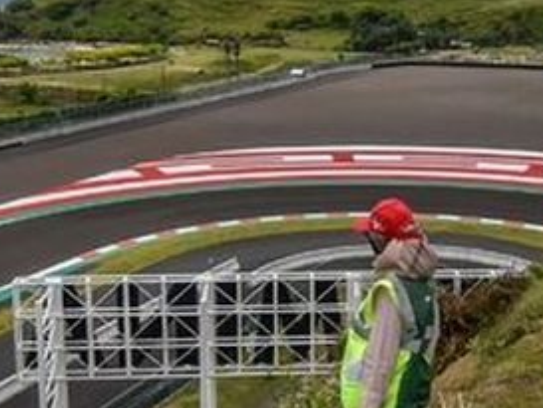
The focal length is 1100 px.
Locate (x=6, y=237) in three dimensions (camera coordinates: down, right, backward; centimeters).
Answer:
(106, -808, -3509)

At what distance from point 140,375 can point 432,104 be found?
43133 millimetres

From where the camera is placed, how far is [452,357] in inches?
641

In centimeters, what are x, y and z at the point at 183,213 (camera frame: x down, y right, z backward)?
(35, -293, -3802)

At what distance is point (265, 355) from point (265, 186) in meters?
19.9

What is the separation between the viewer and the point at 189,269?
31.3 metres

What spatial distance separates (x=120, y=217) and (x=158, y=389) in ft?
46.9

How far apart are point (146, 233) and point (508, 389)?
24.3 meters

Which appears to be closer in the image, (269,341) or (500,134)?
(269,341)

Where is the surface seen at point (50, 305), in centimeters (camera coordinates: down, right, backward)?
(174, -374, -1933)

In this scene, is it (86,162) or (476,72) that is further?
(476,72)

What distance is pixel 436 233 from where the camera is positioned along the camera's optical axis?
114 ft

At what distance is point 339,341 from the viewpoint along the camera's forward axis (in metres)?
20.0

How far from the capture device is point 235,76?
66.6 meters

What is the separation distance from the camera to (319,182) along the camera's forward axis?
139 feet

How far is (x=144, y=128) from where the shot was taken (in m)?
53.9

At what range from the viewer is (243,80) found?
6535 cm

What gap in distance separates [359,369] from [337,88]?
61.6m

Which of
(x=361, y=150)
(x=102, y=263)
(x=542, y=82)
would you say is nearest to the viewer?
(x=102, y=263)

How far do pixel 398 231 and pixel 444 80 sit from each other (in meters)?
64.7

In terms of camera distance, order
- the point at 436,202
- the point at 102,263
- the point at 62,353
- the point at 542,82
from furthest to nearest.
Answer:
the point at 542,82, the point at 436,202, the point at 102,263, the point at 62,353

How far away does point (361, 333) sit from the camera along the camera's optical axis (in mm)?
6950

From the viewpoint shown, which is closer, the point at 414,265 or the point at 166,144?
the point at 414,265
